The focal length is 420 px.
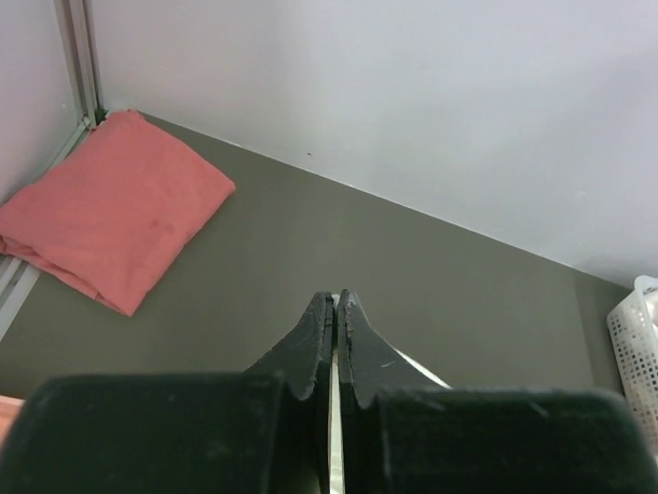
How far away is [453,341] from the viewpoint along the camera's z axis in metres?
0.661

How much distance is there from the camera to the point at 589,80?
51.6cm

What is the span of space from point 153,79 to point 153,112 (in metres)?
0.065

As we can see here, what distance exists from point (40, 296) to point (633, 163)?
82.0cm

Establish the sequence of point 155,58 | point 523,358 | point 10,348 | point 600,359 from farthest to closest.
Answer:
point 600,359
point 523,358
point 155,58
point 10,348

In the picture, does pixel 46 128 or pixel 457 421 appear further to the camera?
pixel 46 128

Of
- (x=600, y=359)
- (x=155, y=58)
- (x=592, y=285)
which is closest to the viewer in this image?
(x=155, y=58)

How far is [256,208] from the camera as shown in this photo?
2.151 ft

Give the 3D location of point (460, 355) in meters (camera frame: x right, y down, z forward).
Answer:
(0.204, 0.169, 0.653)

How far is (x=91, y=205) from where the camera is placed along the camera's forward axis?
0.545m

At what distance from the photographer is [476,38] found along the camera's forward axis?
49.5 cm

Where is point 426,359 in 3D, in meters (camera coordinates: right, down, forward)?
(0.146, 0.169, 0.629)

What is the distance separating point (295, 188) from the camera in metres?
0.700

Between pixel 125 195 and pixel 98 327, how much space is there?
176 mm

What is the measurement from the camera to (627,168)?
62.1cm

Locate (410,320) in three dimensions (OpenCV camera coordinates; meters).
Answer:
(0.126, 0.115, 0.653)

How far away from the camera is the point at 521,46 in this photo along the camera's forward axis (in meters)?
0.494

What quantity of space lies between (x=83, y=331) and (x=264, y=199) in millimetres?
311

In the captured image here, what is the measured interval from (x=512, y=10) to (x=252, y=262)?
449 mm

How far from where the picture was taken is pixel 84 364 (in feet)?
1.564

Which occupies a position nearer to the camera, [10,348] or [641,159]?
[10,348]

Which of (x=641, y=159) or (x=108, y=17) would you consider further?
(x=641, y=159)

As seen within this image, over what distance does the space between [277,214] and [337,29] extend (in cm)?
27.8
